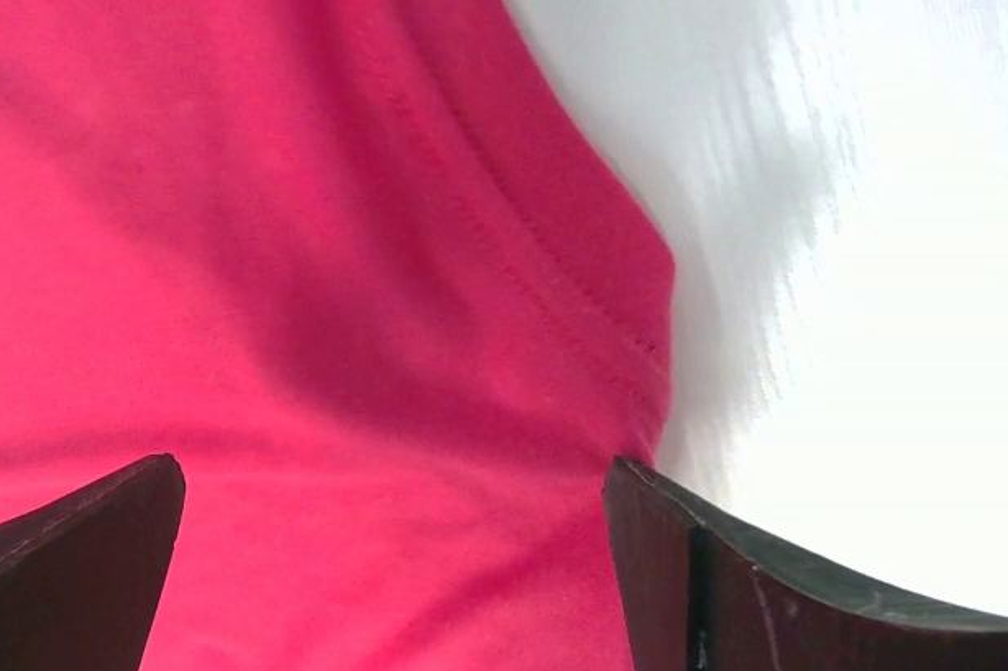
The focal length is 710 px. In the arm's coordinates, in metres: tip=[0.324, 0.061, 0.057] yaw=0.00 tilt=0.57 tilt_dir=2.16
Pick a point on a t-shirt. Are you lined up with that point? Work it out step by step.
T-shirt: pixel (232, 233)
Spot straight below the gripper: (430, 414)
Offset right in the picture ≈ -0.051 m
Offset up in the picture ≈ 0.042 m
Picture right, in the arm's axes = (cos(yaw), sin(yaw)) = (cos(0.00), sin(0.00)) = (1.000, 0.000)
Picture up, in the arm's axes = (-sin(yaw), cos(yaw)) = (0.000, 1.000)
Move = offset right × picture right + offset up × picture up = -0.051 × (1.000, 0.000) + 0.042 × (0.000, 1.000) = (-0.051, 0.042) m
Target = tip + move = (0.324, 0.061) + (-0.051, 0.042) = (0.273, 0.103) m
Distance to move = √((-0.051)² + 0.042²) = 0.066 m
Lined up (within 0.02 m)? 0.066 ≥ 0.02, so no
